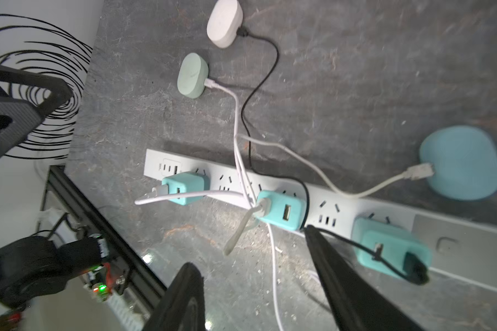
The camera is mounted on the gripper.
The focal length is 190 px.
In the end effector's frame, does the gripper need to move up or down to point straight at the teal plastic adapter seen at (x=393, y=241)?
down
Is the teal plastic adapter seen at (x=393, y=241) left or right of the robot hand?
right
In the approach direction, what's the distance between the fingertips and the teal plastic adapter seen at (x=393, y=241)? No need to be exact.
4 cm
